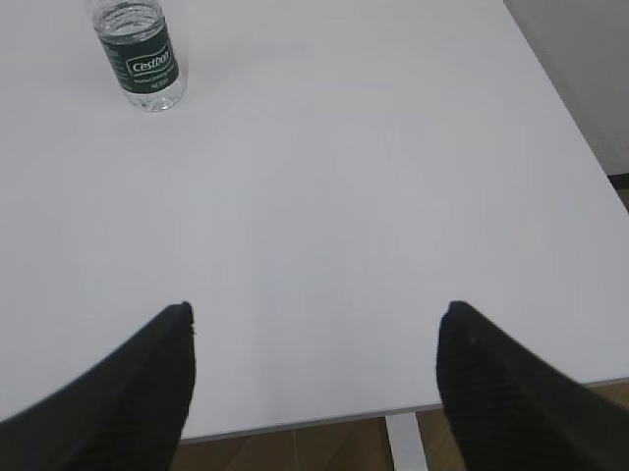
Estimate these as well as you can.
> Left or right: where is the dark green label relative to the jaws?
left
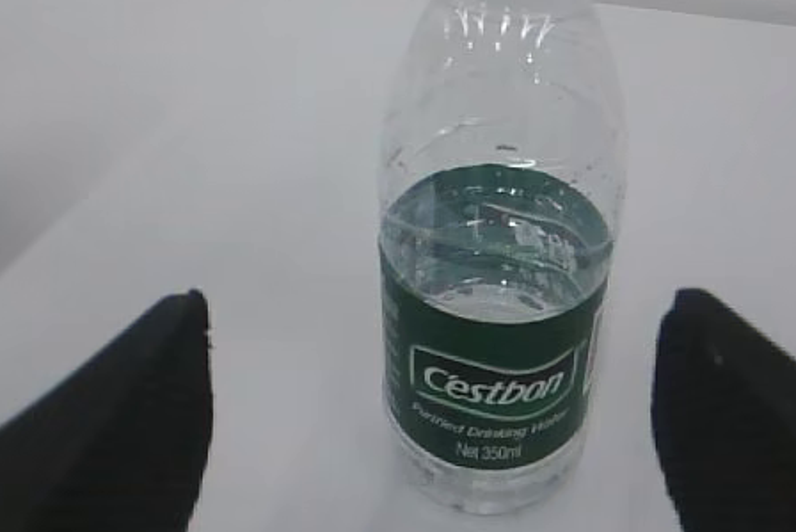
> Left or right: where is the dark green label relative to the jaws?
right
